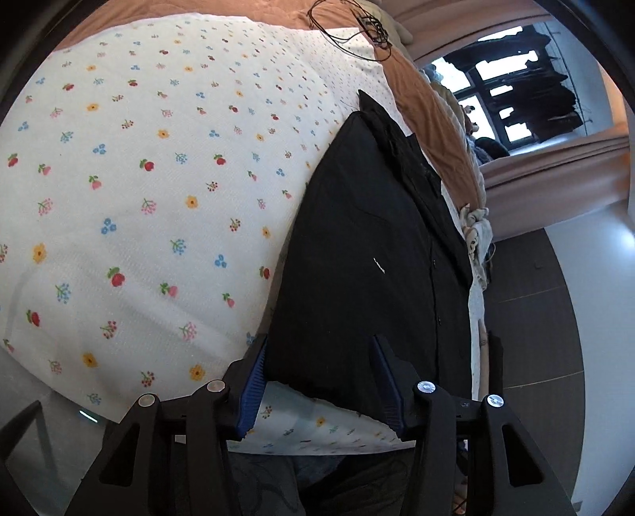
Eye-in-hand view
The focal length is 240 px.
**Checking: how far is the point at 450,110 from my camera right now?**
741 mm

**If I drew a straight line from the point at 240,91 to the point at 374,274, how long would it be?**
191 mm

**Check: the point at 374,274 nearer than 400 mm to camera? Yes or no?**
Yes

